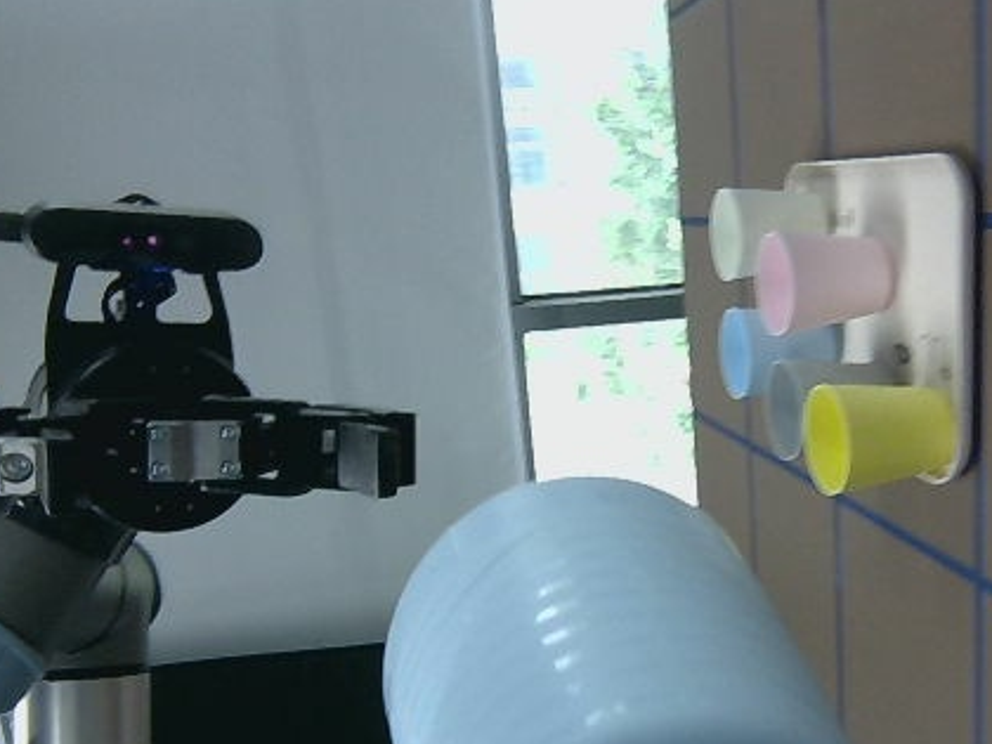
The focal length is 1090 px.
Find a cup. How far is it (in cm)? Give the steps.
Pixel: (868, 433)
Endpoints: (806, 440), (955, 440)
Apparent size = 955 - 806 = 149 px
True size ≈ 10.1 cm
Distance from the camera = focal length × true size / apparent size = 1090 × 10.1 / 149 = 73.9 cm
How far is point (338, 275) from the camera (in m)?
2.304
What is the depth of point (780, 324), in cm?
81.2
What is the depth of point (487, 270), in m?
2.359
